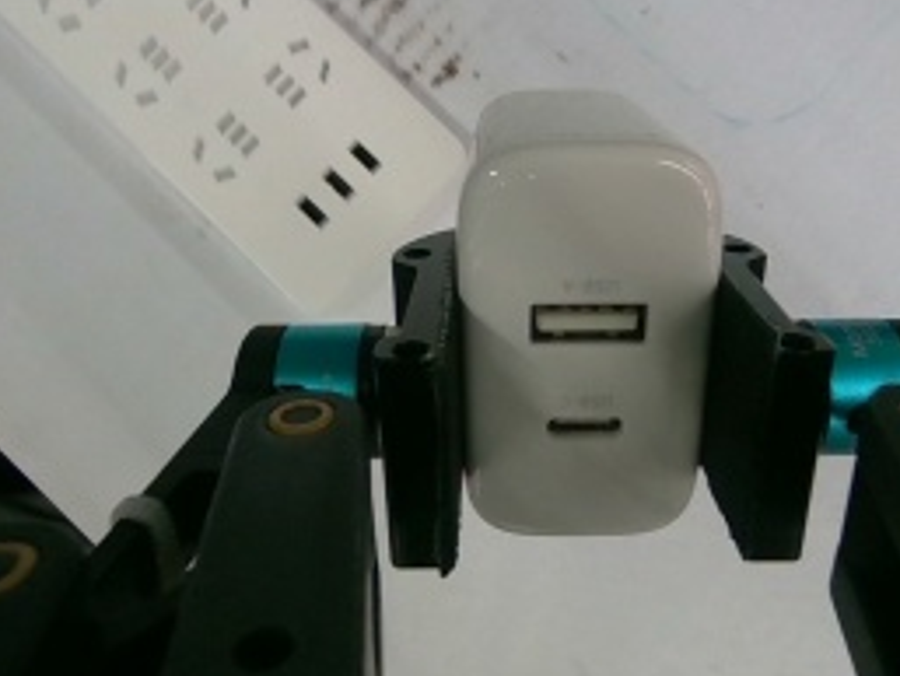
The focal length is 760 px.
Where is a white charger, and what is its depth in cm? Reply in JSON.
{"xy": [586, 229], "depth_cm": 9.2}
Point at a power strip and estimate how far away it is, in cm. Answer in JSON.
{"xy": [271, 120], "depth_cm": 28.3}
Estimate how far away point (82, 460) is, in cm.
30.7
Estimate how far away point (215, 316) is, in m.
0.309
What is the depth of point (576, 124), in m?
0.102
